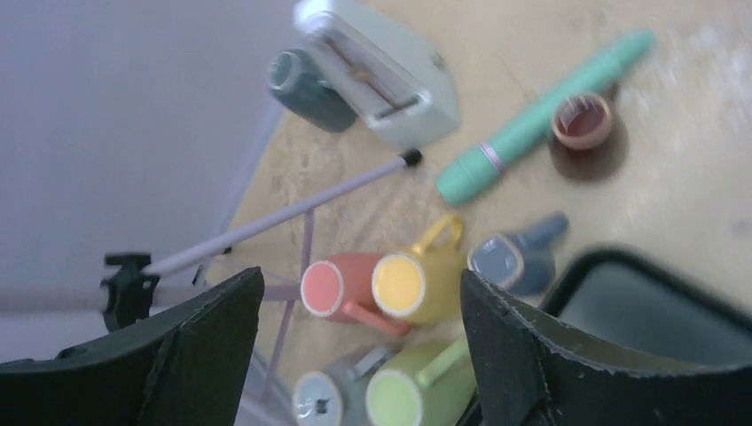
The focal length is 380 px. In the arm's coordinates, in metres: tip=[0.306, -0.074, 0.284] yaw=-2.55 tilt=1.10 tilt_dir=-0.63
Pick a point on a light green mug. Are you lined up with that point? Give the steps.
Light green mug: at (421, 385)
Spot straight below the gripper: (527, 277)
Error right in the picture ≈ -0.067 m
Error up in the picture ≈ -0.090 m
Picture right, in the arm's axes = (cos(yaw), sin(yaw)) = (cos(-2.55), sin(-2.55)) = (-0.830, -0.558)
Picture up, in the arm's axes = (-sin(yaw), cos(yaw)) = (0.558, -0.830)
Move = error right × picture right + error up × picture up = -0.067 × (-0.830, -0.558) + (-0.090) × (0.558, -0.830) = (0.005, 0.112) m
New position = tip + move = (0.306, -0.074) + (0.005, 0.112) = (0.311, 0.038) m
Distance to move = √(0.005² + 0.112²) = 0.112 m
Lined up (within 0.02 m)? 0.112 ≥ 0.02, so no
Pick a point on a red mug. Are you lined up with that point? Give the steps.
Red mug: at (335, 283)
Spot straight below the gripper: (527, 277)
Error right in the picture ≈ -0.156 m
Error up in the picture ≈ -0.007 m
Picture right, in the arm's axes = (cos(yaw), sin(yaw)) = (cos(-2.55), sin(-2.55)) = (-0.830, -0.558)
Picture up, in the arm's axes = (-sin(yaw), cos(yaw)) = (0.558, -0.830)
Move = error right × picture right + error up × picture up = -0.156 × (-0.830, -0.558) + (-0.007) × (0.558, -0.830) = (0.126, 0.093) m
New position = tip + move = (0.306, -0.074) + (0.126, 0.093) = (0.432, 0.019) m
Distance to move = √(0.126² + 0.093²) = 0.157 m
Lined up (within 0.02 m)? 0.157 ≥ 0.02, so no
